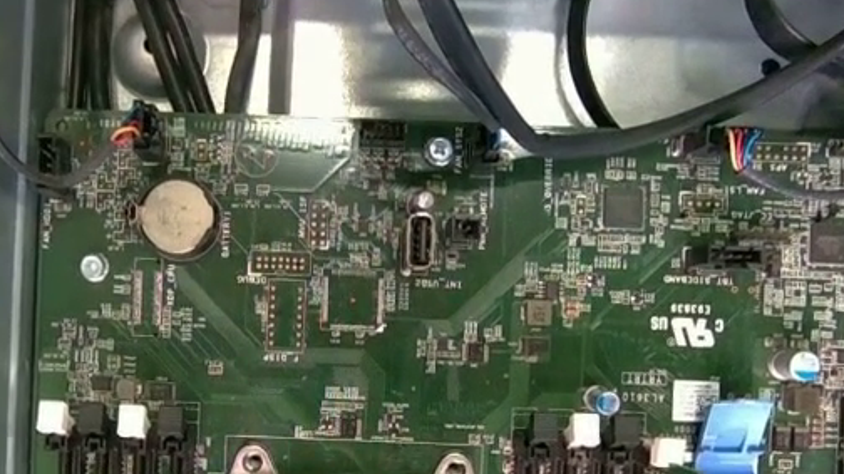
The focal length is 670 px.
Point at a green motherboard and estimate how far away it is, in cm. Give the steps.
Pixel: (367, 300)
Opposite edges: (39, 422), (841, 422)
Size in the image = 841 − 39 = 802 px
Physical size ≈ 21.6 cm
Distance from the camera = focal length × physical size ÷ size in the image = 670 × 21.6 ÷ 802 = 18.0 cm
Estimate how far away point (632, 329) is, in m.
0.184
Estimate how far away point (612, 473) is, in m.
0.178
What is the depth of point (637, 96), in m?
0.197
